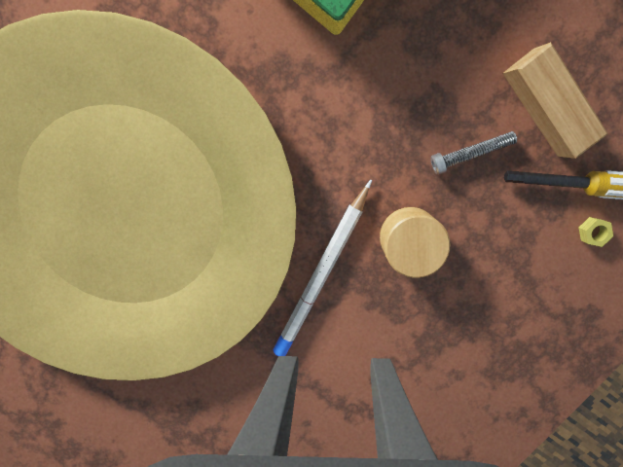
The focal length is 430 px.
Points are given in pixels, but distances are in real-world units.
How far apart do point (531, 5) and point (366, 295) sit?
0.654 feet

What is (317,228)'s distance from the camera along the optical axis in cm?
27.6

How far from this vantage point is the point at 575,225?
27.1 centimetres

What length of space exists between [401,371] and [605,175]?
181mm

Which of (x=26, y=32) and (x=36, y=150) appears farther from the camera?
(x=36, y=150)

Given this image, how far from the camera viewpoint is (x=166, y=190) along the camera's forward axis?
0.884 ft

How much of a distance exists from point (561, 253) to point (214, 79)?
9.49 inches

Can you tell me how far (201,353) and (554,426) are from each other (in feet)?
0.847

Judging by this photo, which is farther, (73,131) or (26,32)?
(73,131)

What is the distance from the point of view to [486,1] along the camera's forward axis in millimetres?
242

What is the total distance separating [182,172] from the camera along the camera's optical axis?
0.875 ft

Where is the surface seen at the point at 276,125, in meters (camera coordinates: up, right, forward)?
(0.065, -0.021, 0.262)

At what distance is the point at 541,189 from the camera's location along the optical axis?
0.266 metres

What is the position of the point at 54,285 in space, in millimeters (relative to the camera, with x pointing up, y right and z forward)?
(-33, -163, 284)

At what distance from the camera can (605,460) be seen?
52.50 inches

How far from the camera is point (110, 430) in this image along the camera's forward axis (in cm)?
31.7
